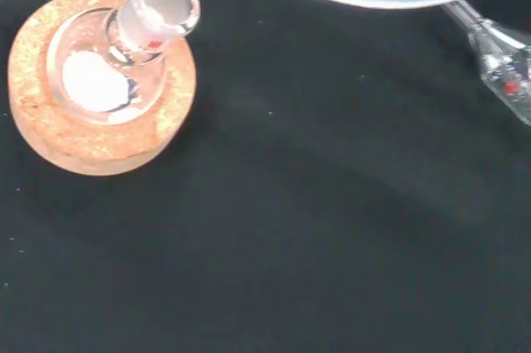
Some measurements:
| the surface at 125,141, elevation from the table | 0.032m |
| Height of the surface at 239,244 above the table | 0.000m |
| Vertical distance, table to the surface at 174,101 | 0.028m |
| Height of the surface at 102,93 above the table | 0.042m |
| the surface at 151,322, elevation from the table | 0.000m |
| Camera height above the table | 0.313m |
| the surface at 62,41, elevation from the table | 0.046m |
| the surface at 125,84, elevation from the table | 0.043m |
